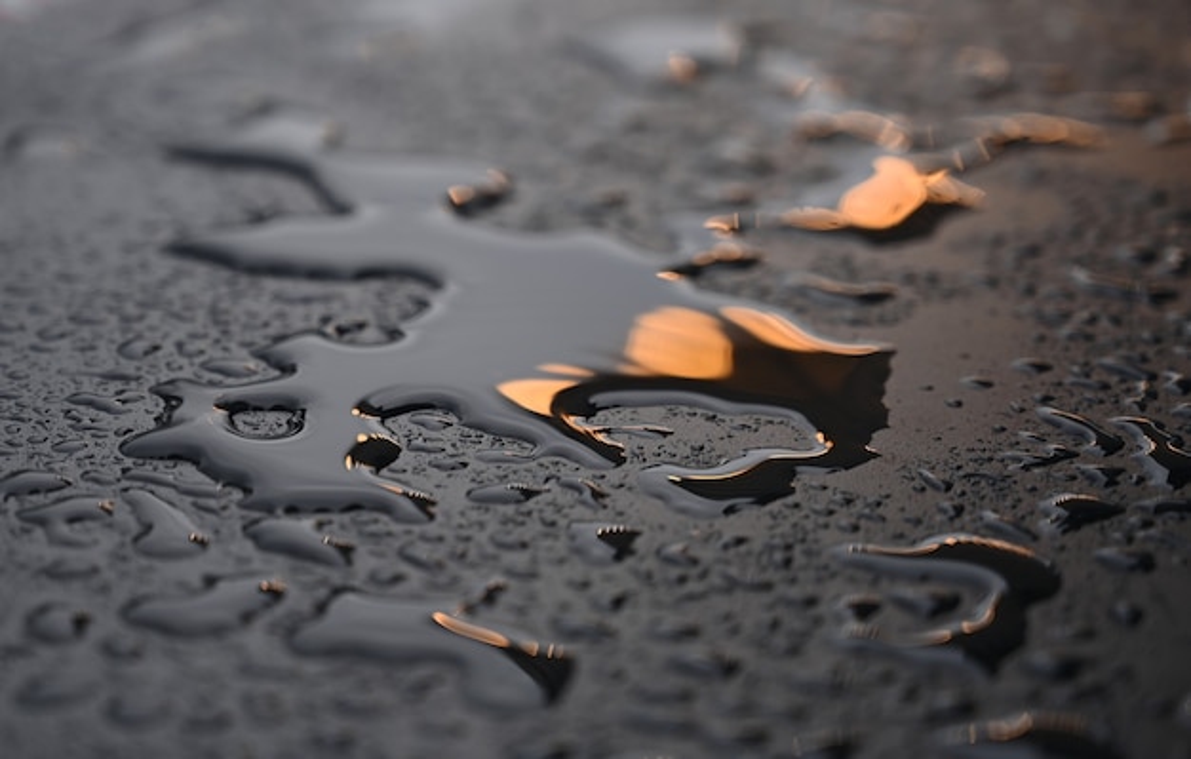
So how long's the small water bead at <440, 643> (centimeters)?
2.2 centimeters

How far off is the small water bead at <440, 643> from the merged water droplet at <495, 345> (centimeters)?
4.5 centimeters

Could you figure out which of the small water bead at <440, 643> and the merged water droplet at <495, 345> is farther away?
The merged water droplet

